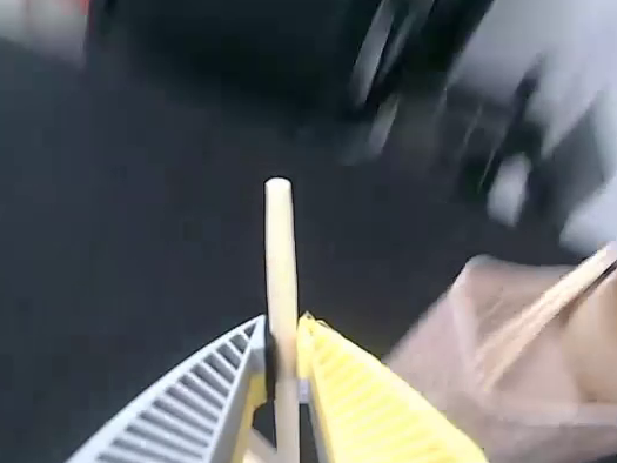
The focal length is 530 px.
Which one is deeper in the image, the basket near (527,370) or the single chopstick near (281,300)?
Answer:
basket
Roughly how far is the basket near (527,370) from the single chopstick near (281,300) in the actual scene in cm? Leave out the unit.
Answer:
24.6
Depth check: which is nearer the camera, the surface at (373,344) or the surface at (282,341)?
Answer:
surface at (282,341)
Now find how far the surface at (373,344) is from the surface at (93,100). Measure in cm. Leave out the unit.
Answer:
34.6
Depth estimate for the surface at (134,76), please. Measure in cm. Leave out the unit.
Answer:
54.5
Distance of the surface at (282,341) relative to the surface at (15,282) in cm? Leave out the unit.
Answer:
33.1
Need the farther of the surface at (463,159) and the surface at (93,100) from the camera.
Answer:
surface at (463,159)
